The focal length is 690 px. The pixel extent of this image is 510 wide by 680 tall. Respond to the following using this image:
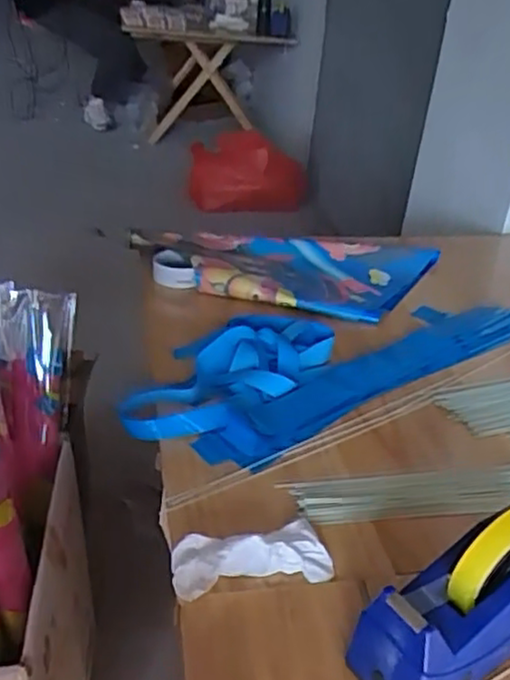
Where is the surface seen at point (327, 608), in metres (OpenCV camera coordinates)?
(0.061, 0.227, 0.551)

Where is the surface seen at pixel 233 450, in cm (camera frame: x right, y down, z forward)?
(-2.2, 12.2, 73.0)

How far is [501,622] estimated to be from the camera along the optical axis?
1.514 feet

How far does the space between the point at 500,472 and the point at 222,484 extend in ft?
0.973

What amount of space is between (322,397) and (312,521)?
0.705 ft

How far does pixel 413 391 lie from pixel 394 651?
0.441 meters

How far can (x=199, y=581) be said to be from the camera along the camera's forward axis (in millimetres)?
547

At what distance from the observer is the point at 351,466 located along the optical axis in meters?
0.740

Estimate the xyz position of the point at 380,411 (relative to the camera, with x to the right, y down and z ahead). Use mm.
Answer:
(149, 89, 808)

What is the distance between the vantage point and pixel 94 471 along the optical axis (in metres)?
1.410

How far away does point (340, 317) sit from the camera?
1009 millimetres

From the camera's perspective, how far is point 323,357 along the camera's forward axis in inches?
35.65

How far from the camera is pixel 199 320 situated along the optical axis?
42.13 inches

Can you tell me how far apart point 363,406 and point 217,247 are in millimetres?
459

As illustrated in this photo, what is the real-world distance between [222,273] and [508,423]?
46.4cm

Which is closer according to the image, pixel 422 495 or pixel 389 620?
pixel 389 620

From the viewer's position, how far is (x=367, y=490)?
2.233 feet

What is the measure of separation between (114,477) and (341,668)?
0.972m

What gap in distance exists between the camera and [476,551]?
1.532 feet
